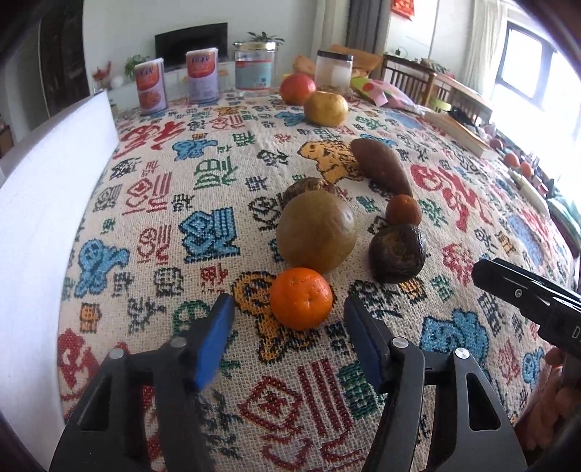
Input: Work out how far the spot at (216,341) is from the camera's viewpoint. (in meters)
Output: Around 0.084 meters.
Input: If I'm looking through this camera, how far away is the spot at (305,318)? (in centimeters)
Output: Around 10.7 centimeters.
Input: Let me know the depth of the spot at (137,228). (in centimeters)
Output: Around 15.9 centimeters.
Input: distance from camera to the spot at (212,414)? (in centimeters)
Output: Around 8.5 centimeters.
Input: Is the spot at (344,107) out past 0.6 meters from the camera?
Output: Nope.
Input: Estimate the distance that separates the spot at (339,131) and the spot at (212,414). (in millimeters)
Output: Around 351 millimeters.
